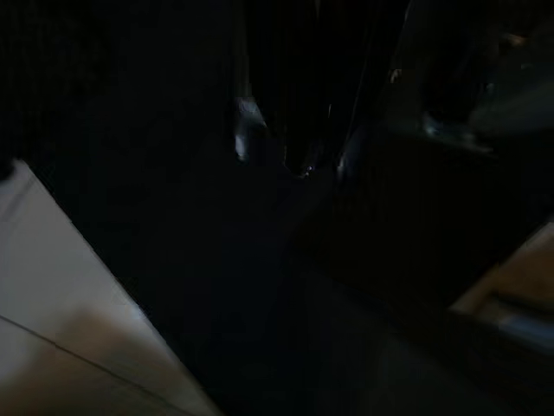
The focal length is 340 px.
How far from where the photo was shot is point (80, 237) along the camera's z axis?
1.741 ft

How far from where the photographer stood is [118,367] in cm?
54.9

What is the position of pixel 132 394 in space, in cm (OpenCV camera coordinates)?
(-23.9, 29.8, 55.4)

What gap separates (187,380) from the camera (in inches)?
22.45

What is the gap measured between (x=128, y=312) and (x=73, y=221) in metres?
0.169

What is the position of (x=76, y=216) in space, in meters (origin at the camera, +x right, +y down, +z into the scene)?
(-0.316, 0.003, 0.527)

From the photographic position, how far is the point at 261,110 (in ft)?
0.236

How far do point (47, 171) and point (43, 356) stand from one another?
29.0cm

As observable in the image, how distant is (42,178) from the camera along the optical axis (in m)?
0.514

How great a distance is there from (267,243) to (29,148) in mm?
392

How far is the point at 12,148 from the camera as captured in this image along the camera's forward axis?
1.602ft

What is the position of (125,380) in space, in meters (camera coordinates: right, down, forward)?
(-0.250, 0.274, 0.552)

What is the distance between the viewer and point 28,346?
0.520 meters

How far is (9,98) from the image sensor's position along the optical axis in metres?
0.471

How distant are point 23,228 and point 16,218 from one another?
0.018m

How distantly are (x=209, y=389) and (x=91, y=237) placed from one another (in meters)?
0.320

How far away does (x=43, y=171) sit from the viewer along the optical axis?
20.18 inches

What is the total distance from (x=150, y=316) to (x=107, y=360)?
0.097 meters
